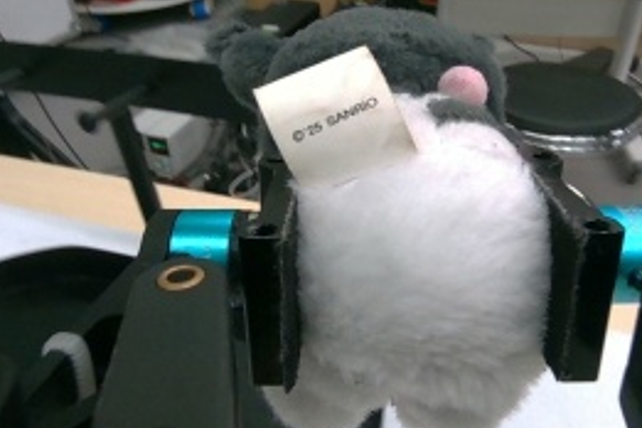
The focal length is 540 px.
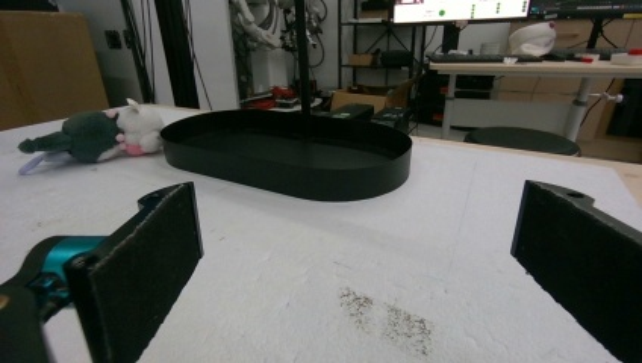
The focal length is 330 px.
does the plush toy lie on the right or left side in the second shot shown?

Left.

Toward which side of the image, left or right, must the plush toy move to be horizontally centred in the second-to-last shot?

Left.

